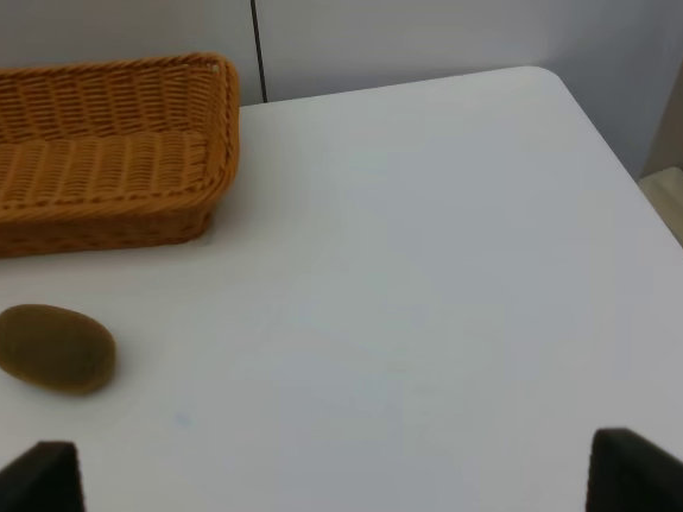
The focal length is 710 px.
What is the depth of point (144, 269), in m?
0.534
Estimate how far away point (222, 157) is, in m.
0.524
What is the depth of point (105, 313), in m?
0.506
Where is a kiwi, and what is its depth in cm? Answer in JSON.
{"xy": [51, 347], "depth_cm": 43.0}
